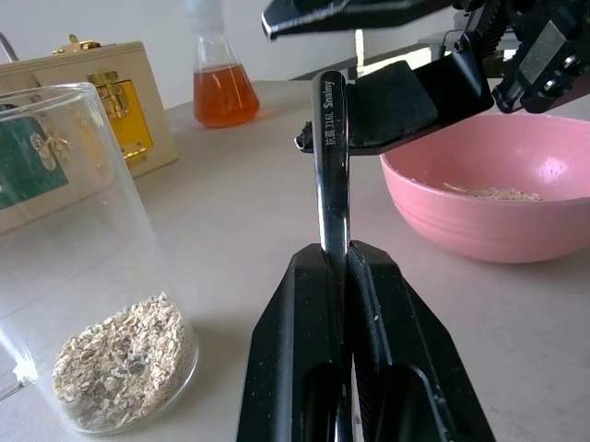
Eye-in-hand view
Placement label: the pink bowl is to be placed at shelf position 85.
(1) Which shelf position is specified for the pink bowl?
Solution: Shelf position 85
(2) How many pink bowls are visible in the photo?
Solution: There is one pink bowl visible.
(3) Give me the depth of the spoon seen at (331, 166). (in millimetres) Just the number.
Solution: 102
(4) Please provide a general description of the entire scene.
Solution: A black gripper holds a shiny metal utensil upright above a pale tabletop, with a clear glass container of oat-like flakes on the left and a pink bowl on the right. Behind them are a flask of reddish-orange liquid and a light-coloured box with gold-toned fittings. Another black mechanical arm or gripper extends into the view from the upper right.
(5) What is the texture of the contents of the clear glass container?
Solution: Dry and flaky
